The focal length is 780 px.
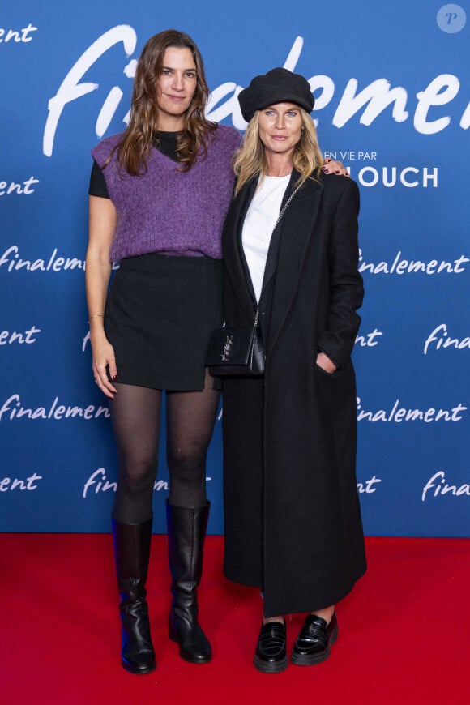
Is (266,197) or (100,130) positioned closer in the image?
(266,197)

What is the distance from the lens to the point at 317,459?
2.09m

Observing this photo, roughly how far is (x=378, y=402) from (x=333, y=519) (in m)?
1.07

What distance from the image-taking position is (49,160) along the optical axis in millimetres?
3057

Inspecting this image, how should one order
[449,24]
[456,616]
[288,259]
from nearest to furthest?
[288,259]
[456,616]
[449,24]

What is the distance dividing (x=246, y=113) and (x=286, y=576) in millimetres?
1254

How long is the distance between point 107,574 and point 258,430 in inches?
40.5

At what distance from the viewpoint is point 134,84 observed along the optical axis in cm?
210

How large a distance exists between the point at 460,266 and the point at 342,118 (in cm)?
73

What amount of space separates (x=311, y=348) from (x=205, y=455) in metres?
0.45

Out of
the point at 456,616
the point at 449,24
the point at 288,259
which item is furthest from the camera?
the point at 449,24

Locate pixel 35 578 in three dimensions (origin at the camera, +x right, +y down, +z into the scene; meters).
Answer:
(-0.71, 0.80, 2.75)

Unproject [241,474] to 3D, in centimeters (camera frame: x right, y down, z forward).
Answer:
(2, 34, 216)

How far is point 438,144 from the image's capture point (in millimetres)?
2975

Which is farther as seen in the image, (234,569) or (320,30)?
(320,30)

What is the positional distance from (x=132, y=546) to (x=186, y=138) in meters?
1.13

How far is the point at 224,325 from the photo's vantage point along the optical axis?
2.16m

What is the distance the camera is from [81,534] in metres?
3.23

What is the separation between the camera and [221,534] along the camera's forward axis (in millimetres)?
3223

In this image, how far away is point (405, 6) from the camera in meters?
2.93

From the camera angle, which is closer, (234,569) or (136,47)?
(234,569)

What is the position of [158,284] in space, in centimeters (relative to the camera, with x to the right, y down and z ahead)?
(-20, -18, 207)

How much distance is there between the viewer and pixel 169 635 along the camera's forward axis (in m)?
2.25
